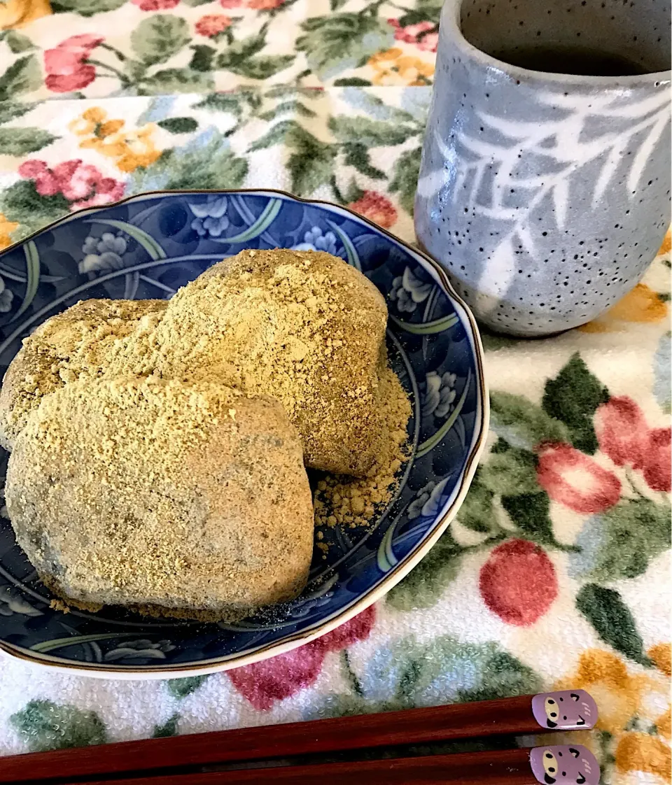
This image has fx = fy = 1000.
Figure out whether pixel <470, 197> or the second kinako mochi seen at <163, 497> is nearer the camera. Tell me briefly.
The second kinako mochi seen at <163, 497> is nearer.
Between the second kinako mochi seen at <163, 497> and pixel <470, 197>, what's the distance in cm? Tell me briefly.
That's roughly 11.4 cm.
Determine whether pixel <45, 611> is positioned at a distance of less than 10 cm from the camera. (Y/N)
N
